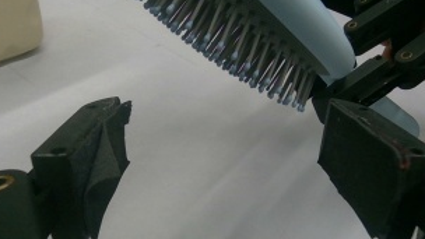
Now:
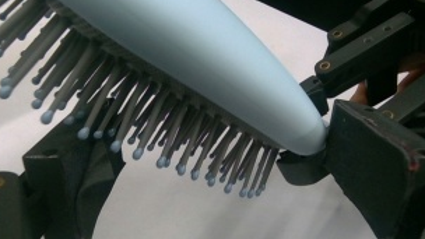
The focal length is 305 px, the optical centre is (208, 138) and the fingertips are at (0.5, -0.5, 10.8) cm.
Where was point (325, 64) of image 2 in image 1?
[352, 24]
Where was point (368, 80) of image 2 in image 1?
[392, 38]
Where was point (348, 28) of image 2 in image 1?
out of view
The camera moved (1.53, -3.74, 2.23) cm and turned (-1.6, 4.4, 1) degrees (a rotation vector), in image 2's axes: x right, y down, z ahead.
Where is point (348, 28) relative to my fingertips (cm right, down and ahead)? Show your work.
Same point in image 1: out of view, so can't triangulate
Depth by eye ≈ 15.8 cm
Right of the camera = (x - centre x) × depth / focal length = (348 - 208) × 15.8 / 305 = 7.3 cm
Down from the camera = (y - centre y) × depth / focal length = (28 - 138) × 15.8 / 305 = -5.7 cm
Offset = (right, down, depth) - fingertips = (7.3, -5.7, 15.8) - (0.5, -0.5, 10.8) = (6.8, -5.2, 5.0) cm
Between the fingers? no
